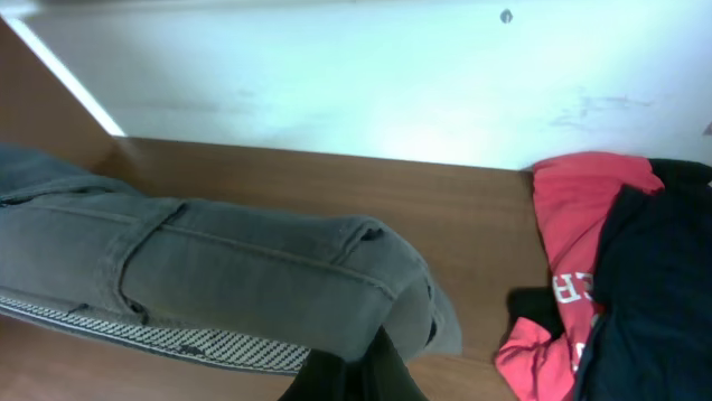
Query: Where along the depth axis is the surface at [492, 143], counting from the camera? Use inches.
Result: Estimated at 29.4in.
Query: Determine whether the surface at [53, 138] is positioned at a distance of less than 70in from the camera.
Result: yes
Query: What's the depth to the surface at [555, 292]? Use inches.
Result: Roughly 23.2in.
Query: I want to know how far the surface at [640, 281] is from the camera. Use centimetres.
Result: Roughly 55.5cm from the viewpoint.
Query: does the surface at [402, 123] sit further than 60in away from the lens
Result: no
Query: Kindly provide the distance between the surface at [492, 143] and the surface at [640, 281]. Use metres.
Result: Close to 0.345m.
